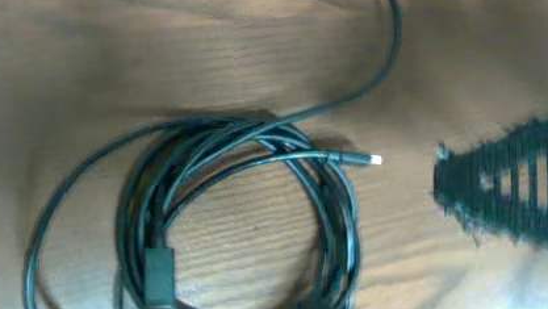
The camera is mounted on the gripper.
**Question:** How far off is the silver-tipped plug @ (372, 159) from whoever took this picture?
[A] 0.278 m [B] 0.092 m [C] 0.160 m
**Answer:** A

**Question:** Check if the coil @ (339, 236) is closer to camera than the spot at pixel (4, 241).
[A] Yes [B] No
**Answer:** B

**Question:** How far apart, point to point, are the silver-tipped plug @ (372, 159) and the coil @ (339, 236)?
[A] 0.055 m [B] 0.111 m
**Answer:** A

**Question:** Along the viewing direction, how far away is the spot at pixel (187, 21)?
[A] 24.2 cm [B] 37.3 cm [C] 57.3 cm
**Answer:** A

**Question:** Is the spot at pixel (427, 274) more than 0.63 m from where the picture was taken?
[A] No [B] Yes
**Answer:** A

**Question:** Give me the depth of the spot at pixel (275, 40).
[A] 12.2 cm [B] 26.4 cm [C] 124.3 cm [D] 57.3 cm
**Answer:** B

